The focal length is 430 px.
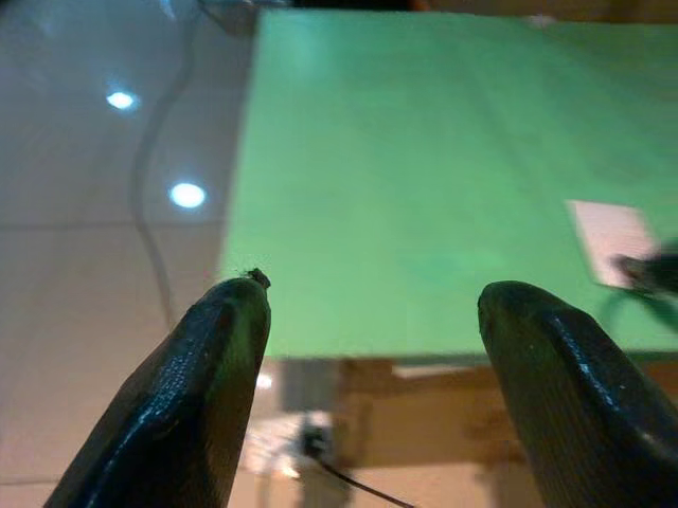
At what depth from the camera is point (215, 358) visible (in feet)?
0.220

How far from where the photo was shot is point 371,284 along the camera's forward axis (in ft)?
0.845

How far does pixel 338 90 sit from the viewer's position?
40.3 cm

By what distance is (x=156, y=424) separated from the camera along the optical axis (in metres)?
0.057

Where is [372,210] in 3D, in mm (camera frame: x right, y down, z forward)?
(21, -31, 301)

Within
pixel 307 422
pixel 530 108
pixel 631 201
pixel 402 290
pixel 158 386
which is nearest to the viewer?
pixel 158 386

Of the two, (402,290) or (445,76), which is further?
(445,76)

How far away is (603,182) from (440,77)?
0.186 meters

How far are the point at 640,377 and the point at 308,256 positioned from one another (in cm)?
21.8

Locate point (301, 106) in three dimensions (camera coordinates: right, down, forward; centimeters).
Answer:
(-3.6, -13.2, 38.3)

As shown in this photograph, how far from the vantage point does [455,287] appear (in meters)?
0.260

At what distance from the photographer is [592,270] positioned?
278mm

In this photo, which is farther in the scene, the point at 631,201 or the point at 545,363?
the point at 631,201

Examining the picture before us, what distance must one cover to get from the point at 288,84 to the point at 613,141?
0.977 feet

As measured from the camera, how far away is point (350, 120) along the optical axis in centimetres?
37.3

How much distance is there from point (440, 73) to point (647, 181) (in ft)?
0.697

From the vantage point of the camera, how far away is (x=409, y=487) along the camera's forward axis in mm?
700

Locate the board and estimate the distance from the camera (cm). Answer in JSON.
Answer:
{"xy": [425, 159], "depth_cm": 34.3}
